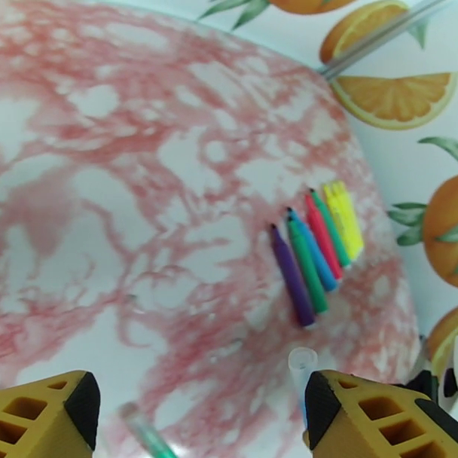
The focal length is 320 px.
- After a vertical cut through the gripper's center, which piece, left or right, should I keep to hold on to the blue marker @ (327, 279)? Format: JSON
- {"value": "right"}
- If you kept only the pixel columns with index below width / 2, would the blue marker @ (327, 279) still be visible? Format: JSON
- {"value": "no"}
